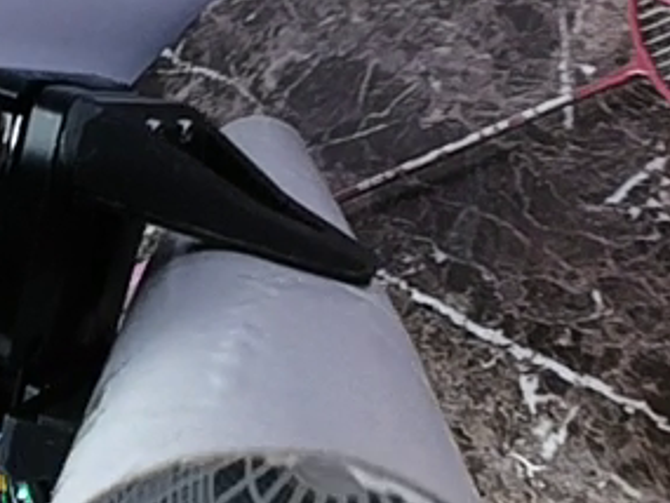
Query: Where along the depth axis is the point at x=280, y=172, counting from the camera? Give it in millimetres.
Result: 267 millimetres
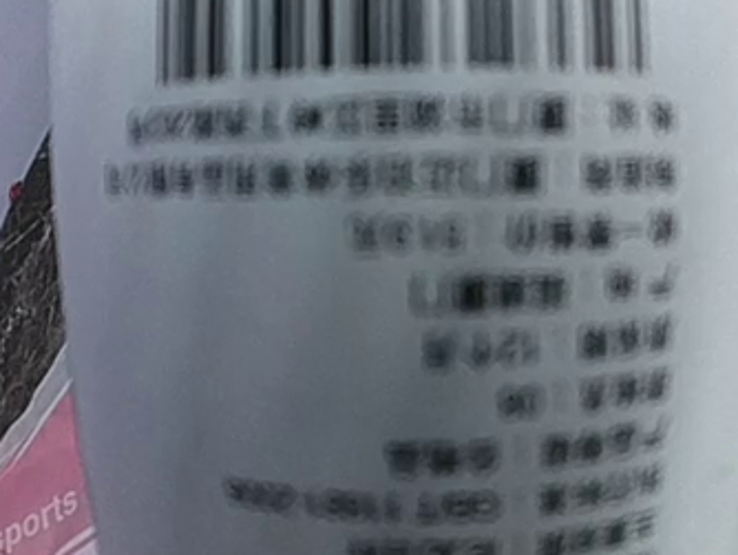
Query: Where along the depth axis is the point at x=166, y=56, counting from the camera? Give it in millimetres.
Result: 48 millimetres
